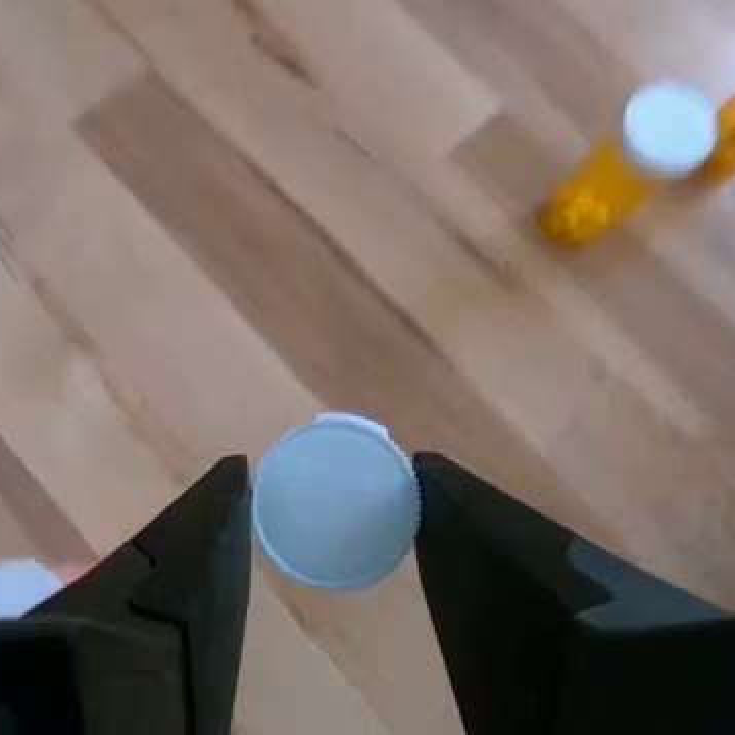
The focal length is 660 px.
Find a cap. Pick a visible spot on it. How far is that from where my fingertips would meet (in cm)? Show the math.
Where the fingertips would meet: at (341, 483), depth ~ 10.9 cm
Cap: at (337, 503), depth ~ 10.0 cm
Forward = object depth - fingertip depth = 10.0 - 10.9 = -0.9 cm
Right of the fingertips ~ -0.1 cm
Down from the fingertips ~ 0.2 cm
Total distance = sqrt(forward**2 + right**2 + down**2) = sqrt((-0.9)**2 + (-0.1)**2 + 0.2**2) = 0.9 cm
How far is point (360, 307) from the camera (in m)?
0.236
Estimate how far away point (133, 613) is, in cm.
5.8
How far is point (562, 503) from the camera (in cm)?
22.5
